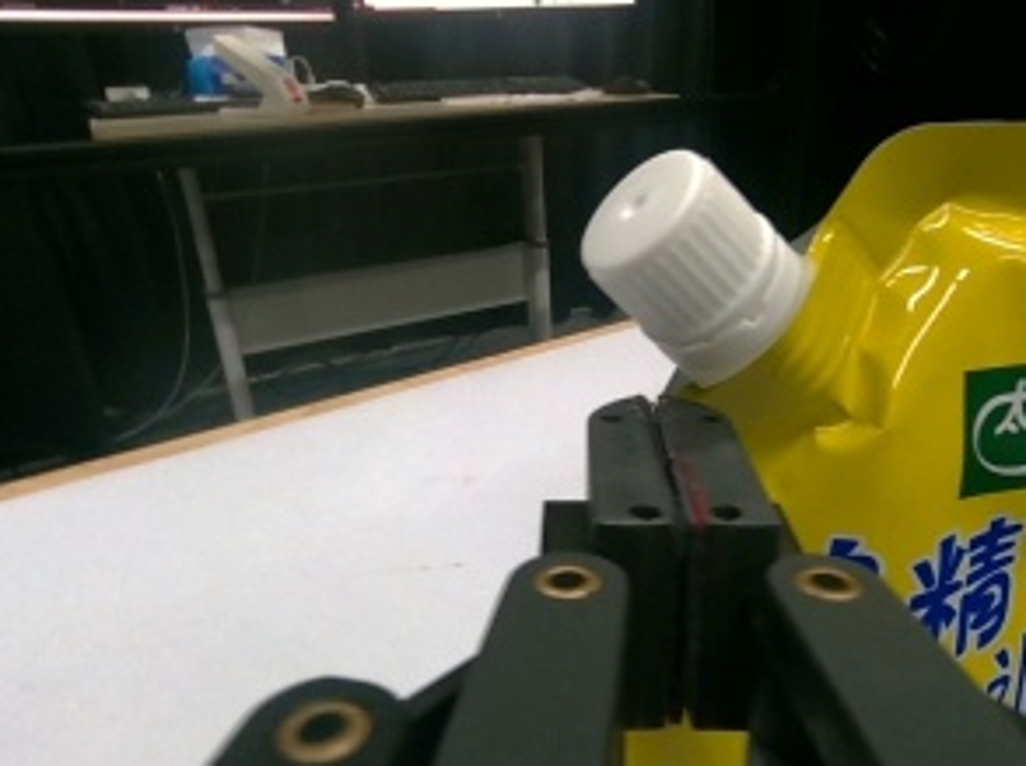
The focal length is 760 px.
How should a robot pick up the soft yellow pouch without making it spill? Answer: Grip it gently and keep it upright with its cap closed, since squeezing hard could force the contents out.
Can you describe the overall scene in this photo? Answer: A black gripper with its jaws closed reaches over a white surface with a wooden-coloured edge, next to a yellow pouch with printed blue characters. In the dark background there is a desk with assorted items on it, and the lower edges of bright screens show above.
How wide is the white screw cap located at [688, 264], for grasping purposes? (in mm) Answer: 23
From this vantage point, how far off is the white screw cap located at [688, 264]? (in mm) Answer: 104
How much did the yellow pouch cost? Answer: The photo doesn't show a price, so I can't tell what it cost.
